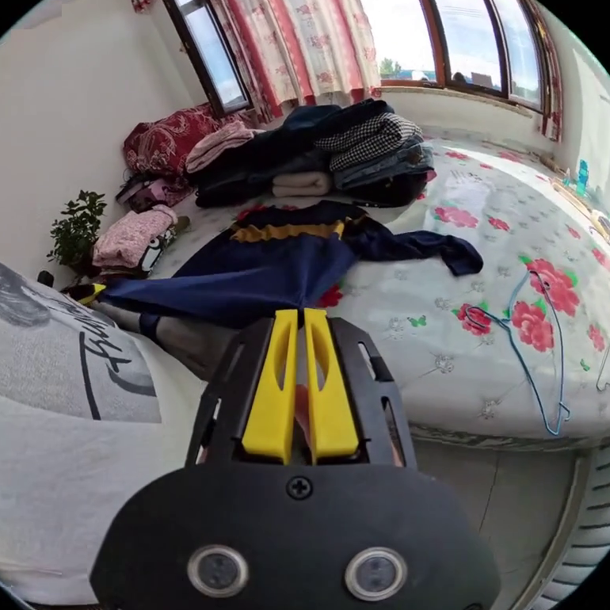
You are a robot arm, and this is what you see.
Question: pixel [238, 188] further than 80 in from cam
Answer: No

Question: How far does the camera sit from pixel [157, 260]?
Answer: About 76.9 cm

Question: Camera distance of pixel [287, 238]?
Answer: About 63.7 cm

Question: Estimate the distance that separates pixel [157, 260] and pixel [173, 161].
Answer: About 86.8 cm

